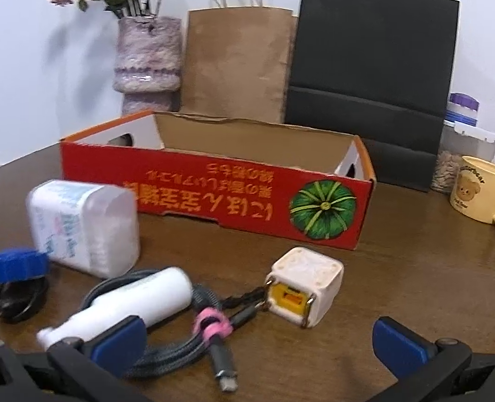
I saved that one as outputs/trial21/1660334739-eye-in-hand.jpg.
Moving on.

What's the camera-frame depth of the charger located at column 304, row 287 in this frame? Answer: Around 8.3 inches
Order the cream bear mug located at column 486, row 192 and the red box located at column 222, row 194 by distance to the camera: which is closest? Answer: The red box
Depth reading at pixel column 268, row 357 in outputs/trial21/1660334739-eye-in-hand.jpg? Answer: Around 7.6 inches
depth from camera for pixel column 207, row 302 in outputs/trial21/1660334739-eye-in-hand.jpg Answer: Around 8.3 inches
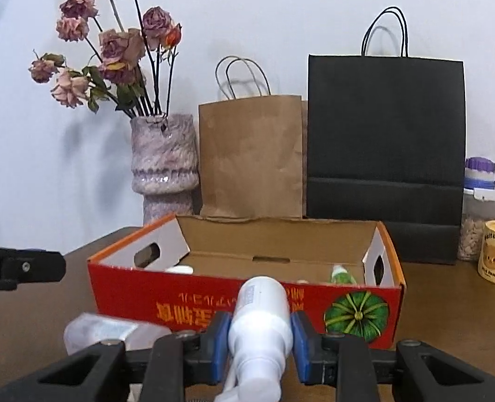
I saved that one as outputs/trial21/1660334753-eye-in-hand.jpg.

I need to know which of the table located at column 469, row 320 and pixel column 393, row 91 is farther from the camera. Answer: Pixel column 393, row 91
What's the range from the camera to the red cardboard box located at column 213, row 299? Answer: Around 12.7 inches
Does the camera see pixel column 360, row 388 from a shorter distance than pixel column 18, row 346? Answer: Yes
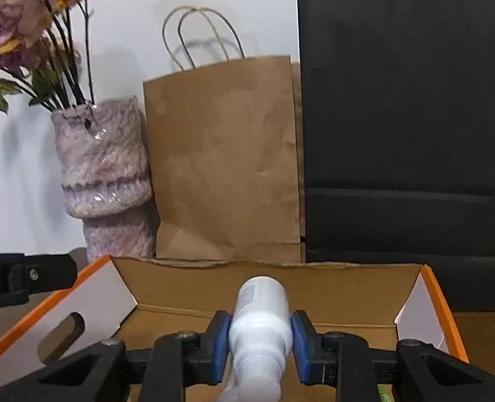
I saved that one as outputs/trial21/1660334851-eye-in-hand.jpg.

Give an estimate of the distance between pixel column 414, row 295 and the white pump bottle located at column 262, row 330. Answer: Around 8.8 inches
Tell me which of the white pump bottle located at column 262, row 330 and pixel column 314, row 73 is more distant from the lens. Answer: Pixel column 314, row 73
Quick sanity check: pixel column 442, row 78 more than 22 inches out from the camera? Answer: No
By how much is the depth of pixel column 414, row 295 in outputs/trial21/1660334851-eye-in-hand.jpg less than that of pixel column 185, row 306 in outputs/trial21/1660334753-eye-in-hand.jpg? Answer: 2.2 inches
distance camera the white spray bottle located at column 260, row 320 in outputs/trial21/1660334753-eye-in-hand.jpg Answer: Around 4.6 inches
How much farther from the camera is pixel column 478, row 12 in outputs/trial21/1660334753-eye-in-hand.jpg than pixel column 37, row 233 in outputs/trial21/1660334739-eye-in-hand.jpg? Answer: 9.9 inches
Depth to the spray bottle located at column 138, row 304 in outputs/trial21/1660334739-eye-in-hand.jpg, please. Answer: Around 7.2 inches
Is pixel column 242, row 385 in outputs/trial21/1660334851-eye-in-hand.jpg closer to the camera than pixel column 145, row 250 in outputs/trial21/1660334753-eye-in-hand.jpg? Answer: Yes
